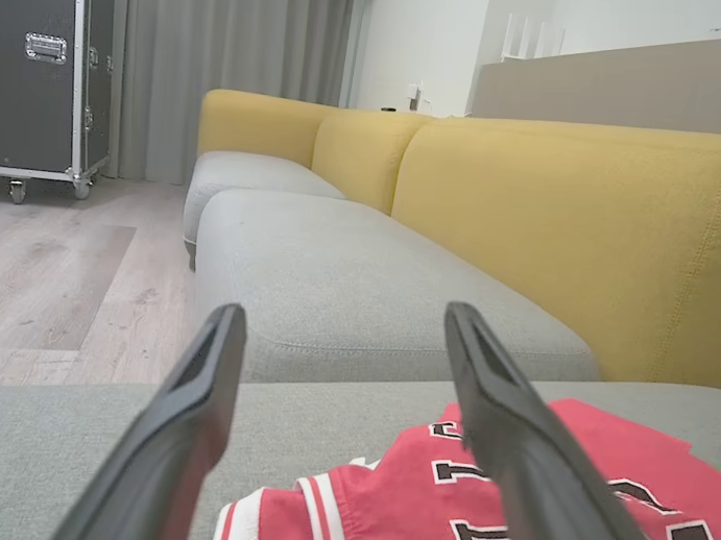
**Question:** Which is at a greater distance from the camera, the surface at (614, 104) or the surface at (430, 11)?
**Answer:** The surface at (430, 11).

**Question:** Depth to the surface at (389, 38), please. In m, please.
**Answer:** 2.77 m.

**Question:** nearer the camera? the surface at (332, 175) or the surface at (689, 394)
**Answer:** The surface at (689, 394).

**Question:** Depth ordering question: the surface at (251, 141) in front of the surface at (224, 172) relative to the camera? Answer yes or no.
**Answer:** No.

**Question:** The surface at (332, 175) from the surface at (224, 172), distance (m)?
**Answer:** 0.60 m.

